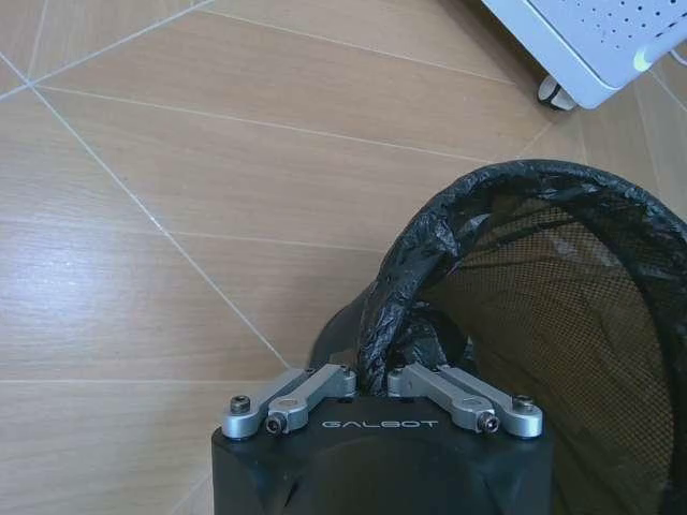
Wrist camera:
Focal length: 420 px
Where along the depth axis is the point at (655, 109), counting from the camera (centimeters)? approx. 71.8 cm
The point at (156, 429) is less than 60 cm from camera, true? yes
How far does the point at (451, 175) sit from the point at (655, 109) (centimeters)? approx. 45.1 cm
